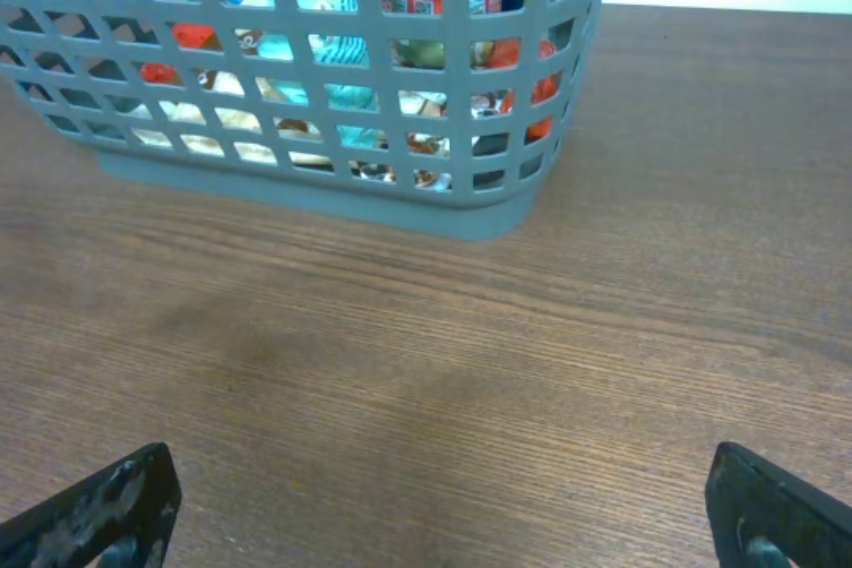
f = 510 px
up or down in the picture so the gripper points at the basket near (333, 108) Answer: Needs to go up.
